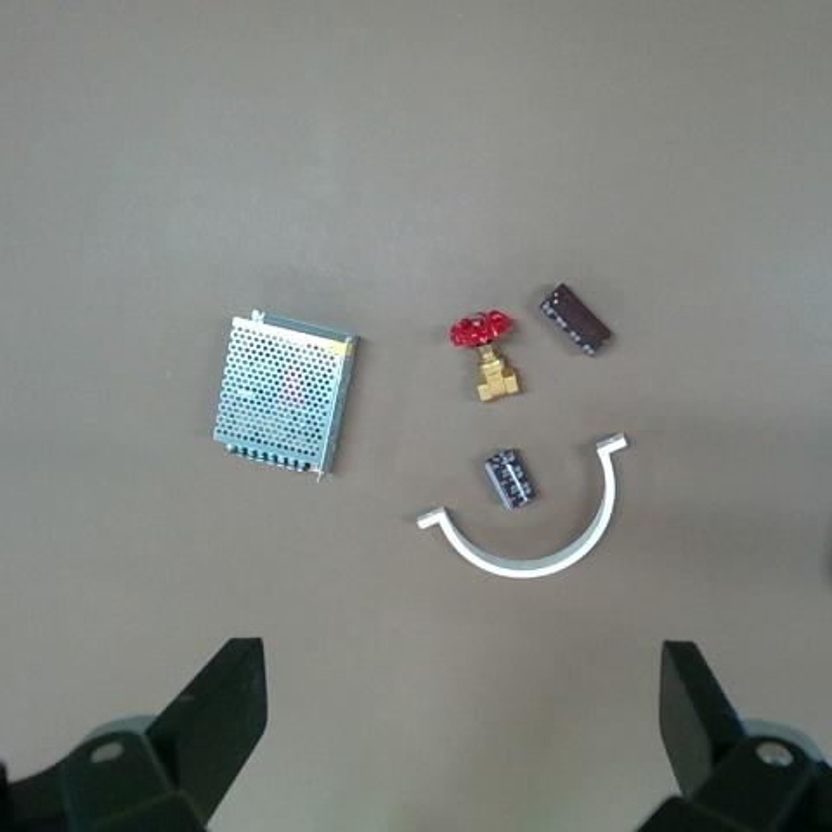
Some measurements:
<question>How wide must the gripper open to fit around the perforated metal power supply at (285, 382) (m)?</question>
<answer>about 0.106 m</answer>
